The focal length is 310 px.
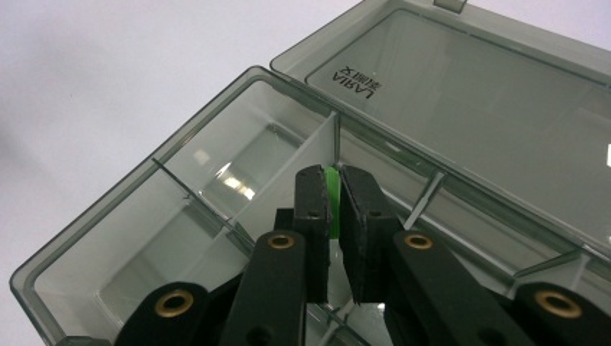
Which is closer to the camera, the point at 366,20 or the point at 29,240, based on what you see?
the point at 29,240

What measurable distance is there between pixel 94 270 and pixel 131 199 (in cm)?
3.7

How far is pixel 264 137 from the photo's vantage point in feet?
0.58

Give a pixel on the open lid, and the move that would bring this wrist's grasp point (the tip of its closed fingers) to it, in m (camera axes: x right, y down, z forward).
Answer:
(497, 101), offset (0.099, -0.048, 0.061)

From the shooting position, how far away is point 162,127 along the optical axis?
190 mm

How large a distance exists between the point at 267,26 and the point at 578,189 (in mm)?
209

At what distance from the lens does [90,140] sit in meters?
0.19

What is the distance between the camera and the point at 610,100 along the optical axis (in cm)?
16.5

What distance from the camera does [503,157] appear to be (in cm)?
15.7

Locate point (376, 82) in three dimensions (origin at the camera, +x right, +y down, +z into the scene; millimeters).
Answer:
(42, -53, 181)

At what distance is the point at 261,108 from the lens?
165 millimetres

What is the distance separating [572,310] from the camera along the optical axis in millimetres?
53

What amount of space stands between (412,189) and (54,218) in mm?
189

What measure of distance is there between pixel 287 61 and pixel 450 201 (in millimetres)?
108

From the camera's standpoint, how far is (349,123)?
0.13 meters

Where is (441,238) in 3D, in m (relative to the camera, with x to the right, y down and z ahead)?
(0.062, 0.029, 0.142)

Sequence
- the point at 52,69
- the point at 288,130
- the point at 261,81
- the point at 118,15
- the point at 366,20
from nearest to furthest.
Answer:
the point at 261,81 < the point at 288,130 < the point at 366,20 < the point at 52,69 < the point at 118,15

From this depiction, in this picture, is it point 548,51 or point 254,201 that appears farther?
point 548,51
